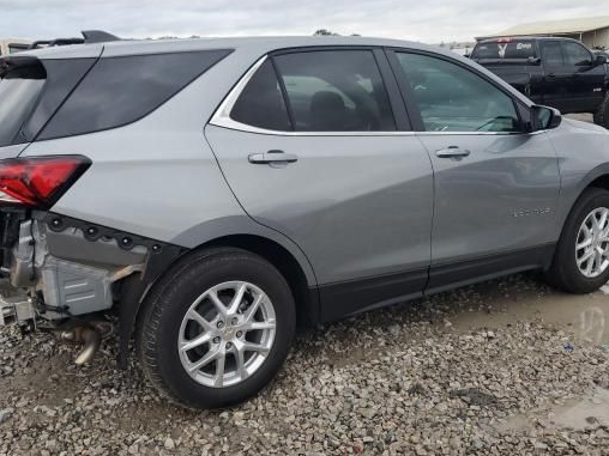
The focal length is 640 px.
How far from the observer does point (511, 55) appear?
1247cm

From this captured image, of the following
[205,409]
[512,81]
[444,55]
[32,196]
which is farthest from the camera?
[512,81]

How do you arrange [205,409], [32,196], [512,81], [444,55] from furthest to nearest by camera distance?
[512,81] > [444,55] > [205,409] > [32,196]

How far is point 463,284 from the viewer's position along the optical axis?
386cm

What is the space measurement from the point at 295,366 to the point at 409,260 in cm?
86

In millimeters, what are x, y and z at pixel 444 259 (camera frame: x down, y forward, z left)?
(179, 3661, -798)

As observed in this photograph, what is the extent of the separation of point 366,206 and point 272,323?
75 cm

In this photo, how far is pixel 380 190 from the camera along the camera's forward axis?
3271 mm

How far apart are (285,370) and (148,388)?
29.0 inches

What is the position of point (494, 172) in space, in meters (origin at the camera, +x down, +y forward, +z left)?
(-0.32, 3.78, -1.12)

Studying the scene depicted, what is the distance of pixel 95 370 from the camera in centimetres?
343

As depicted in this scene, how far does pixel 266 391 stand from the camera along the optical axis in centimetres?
323

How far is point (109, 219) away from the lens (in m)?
2.57

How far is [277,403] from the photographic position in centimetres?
314

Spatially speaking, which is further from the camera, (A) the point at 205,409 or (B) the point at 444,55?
(B) the point at 444,55

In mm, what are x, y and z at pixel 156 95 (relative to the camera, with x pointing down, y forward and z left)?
(-593, 2824, 660)

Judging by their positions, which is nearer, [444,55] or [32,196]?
[32,196]

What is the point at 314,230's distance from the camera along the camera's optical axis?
10.1 feet

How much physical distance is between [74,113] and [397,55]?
1812 mm

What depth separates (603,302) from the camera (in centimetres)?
446

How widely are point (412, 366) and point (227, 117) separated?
5.53 ft

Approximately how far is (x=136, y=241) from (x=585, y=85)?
12350 millimetres

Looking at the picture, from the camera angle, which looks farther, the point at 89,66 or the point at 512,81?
the point at 512,81
